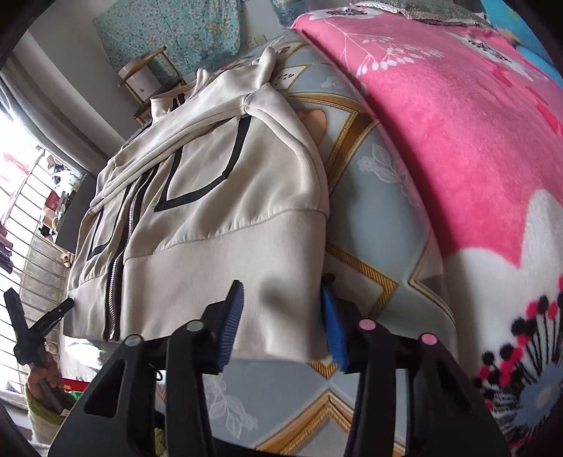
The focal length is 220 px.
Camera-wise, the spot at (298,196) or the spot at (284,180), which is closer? spot at (298,196)
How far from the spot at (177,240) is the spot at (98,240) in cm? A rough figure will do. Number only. 24
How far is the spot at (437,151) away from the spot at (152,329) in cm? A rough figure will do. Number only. 28
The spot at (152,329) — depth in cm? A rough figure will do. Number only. 15
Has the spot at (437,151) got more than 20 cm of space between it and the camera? No.
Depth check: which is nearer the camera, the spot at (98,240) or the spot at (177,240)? spot at (177,240)
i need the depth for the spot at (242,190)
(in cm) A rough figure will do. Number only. 17
